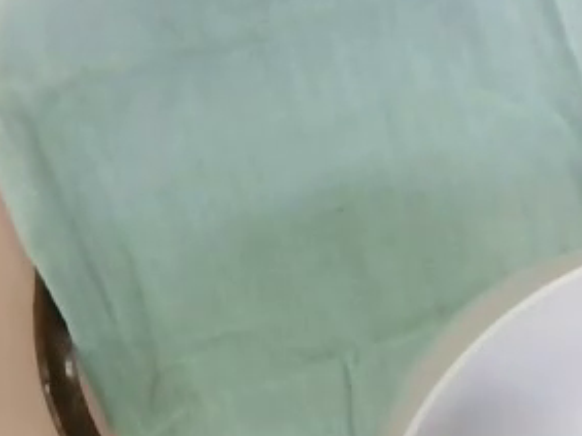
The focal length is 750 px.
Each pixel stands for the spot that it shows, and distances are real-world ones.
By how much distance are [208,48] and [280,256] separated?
0.234 ft

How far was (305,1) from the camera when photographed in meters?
0.223

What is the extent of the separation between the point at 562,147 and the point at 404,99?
0.198 feet

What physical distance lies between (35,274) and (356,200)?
11.2 cm

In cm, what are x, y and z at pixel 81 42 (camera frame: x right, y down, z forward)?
(-6.5, -5.4, 22.0)

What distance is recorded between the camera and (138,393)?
0.833ft

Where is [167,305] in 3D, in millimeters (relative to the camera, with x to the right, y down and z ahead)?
(-41, 29, 246)

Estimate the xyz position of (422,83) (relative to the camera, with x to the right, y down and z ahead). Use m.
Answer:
(0.042, -0.044, 0.236)

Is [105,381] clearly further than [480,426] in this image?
Yes

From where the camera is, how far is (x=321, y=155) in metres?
0.238

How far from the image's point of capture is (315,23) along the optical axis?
226mm

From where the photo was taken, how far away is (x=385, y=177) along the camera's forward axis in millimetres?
243

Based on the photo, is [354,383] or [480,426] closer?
[480,426]

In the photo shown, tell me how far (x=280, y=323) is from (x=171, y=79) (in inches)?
3.51

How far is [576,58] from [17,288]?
0.210 m

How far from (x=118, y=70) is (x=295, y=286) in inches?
3.59

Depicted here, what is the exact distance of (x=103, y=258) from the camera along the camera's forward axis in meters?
0.240

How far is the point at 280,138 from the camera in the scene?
234 millimetres

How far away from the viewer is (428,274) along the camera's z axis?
25.1 cm

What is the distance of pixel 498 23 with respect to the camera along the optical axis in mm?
236
